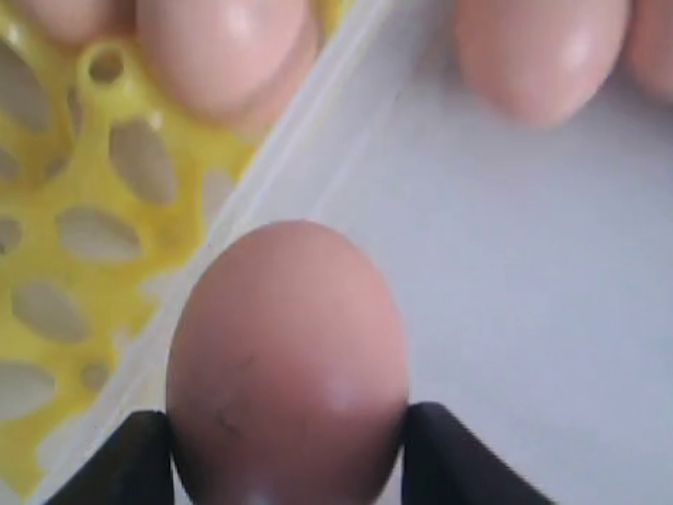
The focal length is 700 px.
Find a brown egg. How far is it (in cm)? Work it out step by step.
Position in the image: (232, 50)
Endpoints: (141, 41), (318, 41)
Span in pixels = 318 − 141 = 177 px
True span ≈ 4.4 cm
Depth = focal length × true span ÷ span in pixels = 700 × 4.4 ÷ 177 = 17.4 cm
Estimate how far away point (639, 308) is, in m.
0.203
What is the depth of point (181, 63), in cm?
16.7
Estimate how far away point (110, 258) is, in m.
0.197
